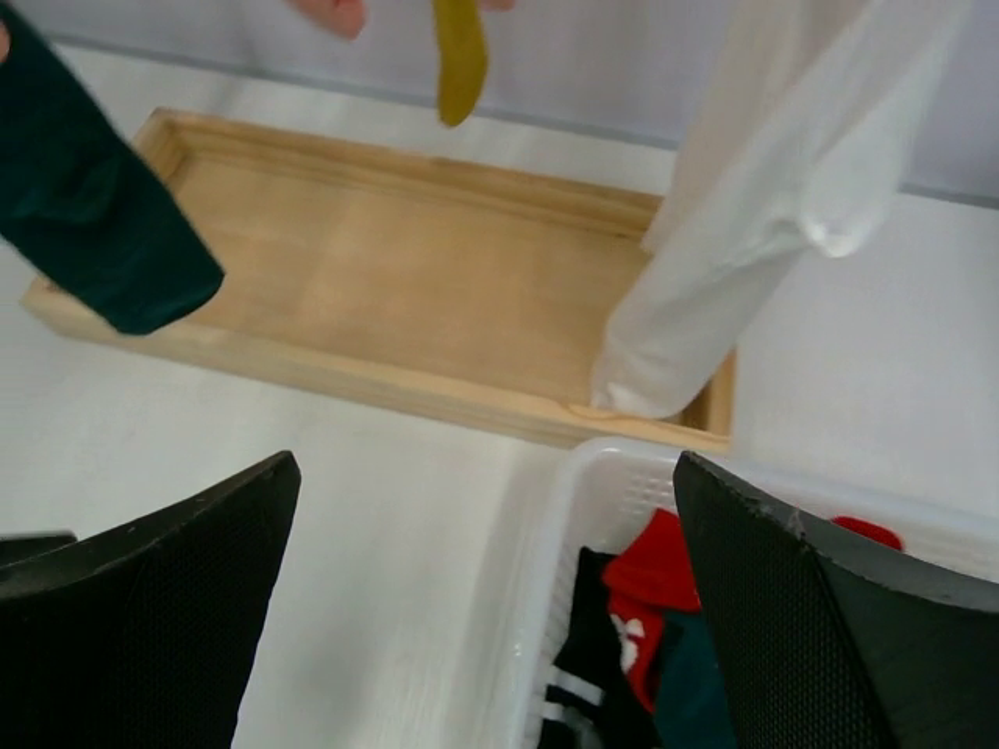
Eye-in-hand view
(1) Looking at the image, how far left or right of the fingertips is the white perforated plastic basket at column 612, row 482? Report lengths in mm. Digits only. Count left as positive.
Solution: -77
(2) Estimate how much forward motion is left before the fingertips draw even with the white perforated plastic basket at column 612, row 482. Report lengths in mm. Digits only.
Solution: 123
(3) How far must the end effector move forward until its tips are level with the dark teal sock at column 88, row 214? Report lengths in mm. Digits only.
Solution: 187
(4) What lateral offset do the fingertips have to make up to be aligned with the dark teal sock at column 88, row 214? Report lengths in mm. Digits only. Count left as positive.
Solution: +208
